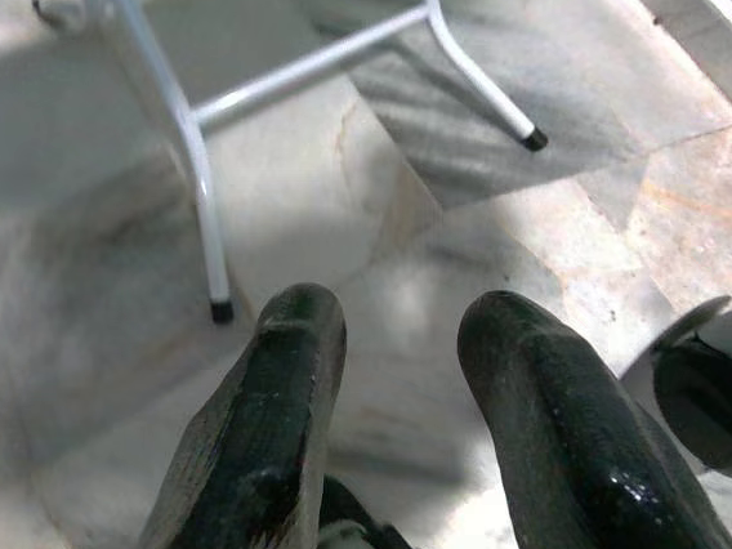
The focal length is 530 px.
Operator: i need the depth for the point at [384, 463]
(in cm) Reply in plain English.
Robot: The depth is 62.7 cm.
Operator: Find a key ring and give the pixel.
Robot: I can't tell, because I don't see any key ring.
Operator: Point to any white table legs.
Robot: [201, 175]
